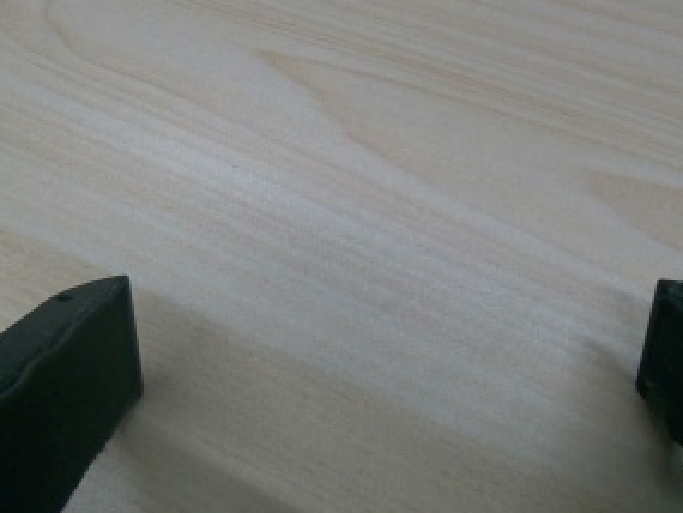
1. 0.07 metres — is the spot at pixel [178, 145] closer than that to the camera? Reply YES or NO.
NO.
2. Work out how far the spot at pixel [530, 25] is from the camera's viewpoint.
About 0.144 metres.
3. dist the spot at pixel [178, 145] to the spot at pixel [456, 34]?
About 0.080 metres.
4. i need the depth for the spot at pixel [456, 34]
About 0.142 metres.
